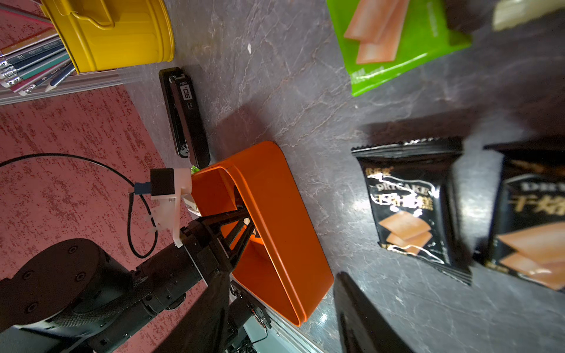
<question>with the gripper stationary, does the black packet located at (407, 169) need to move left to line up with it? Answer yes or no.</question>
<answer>yes</answer>
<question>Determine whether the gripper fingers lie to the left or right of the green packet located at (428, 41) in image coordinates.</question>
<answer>left</answer>
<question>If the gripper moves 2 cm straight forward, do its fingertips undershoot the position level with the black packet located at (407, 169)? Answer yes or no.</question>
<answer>yes</answer>
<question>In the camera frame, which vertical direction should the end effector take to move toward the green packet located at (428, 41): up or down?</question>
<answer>up</answer>
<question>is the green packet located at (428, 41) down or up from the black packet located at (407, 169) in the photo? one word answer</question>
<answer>up</answer>
